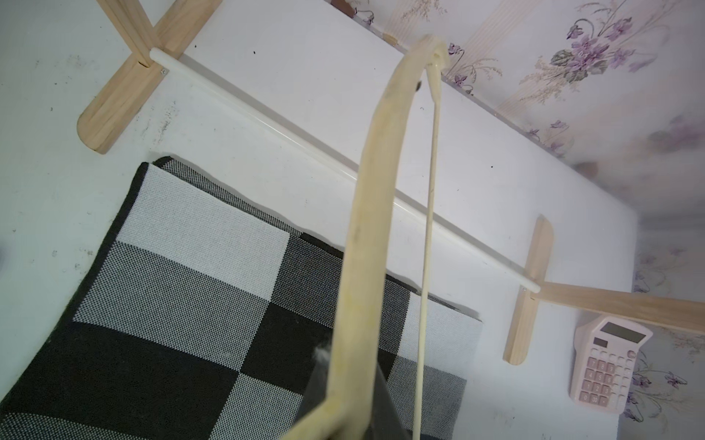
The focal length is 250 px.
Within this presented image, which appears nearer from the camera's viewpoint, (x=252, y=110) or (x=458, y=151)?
(x=252, y=110)

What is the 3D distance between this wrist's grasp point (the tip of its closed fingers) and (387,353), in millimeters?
246

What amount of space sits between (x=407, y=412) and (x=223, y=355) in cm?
23.1

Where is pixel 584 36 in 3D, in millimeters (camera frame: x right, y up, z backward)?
(303, 217, -316)

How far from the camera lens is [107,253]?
235mm

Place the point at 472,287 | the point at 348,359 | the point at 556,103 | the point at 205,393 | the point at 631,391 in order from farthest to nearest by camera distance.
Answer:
the point at 631,391 > the point at 556,103 > the point at 472,287 > the point at 205,393 > the point at 348,359

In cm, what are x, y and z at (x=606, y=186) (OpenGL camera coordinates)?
(53.8, 6.1, -51.4)

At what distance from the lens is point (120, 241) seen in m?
0.240

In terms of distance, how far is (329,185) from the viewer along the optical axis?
32.3cm

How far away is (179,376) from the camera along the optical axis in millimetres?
248

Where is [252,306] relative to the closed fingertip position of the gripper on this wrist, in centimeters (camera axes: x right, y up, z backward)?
(-10.6, -4.2, -17.8)

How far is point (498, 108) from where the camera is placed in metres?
0.443

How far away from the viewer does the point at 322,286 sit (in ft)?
0.976

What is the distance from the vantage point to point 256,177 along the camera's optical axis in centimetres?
29.8

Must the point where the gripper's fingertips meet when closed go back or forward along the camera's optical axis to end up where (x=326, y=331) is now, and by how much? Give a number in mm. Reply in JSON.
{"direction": "forward", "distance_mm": 197}

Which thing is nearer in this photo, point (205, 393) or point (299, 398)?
point (205, 393)

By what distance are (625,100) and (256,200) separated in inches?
21.31

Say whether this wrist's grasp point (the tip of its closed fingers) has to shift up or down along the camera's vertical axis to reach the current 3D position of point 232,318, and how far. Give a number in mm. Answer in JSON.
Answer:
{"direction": "down", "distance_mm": 52}

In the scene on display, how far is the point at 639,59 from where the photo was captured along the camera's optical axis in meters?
0.316

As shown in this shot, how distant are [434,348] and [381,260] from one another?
12.67 inches

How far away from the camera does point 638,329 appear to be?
402 millimetres

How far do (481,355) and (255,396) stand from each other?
30.8cm

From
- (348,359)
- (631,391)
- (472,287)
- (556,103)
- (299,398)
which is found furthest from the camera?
(631,391)

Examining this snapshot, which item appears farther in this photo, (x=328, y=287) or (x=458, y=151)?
(x=458, y=151)

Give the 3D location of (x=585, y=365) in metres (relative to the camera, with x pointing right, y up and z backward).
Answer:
(0.377, -0.221, -0.391)

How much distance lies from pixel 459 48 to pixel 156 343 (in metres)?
0.529

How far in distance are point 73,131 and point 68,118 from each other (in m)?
0.013
